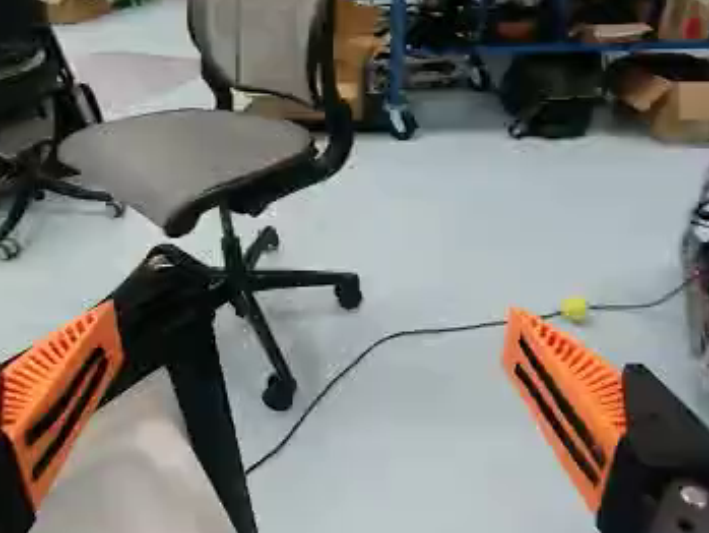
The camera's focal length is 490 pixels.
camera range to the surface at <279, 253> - 1.6 m
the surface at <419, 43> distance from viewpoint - 2.1 m
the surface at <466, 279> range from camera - 1.5 m
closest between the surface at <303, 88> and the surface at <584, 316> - the surface at <303, 88>
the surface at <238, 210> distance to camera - 0.9 m
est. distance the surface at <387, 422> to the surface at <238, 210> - 0.6 m
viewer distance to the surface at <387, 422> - 1.1 m
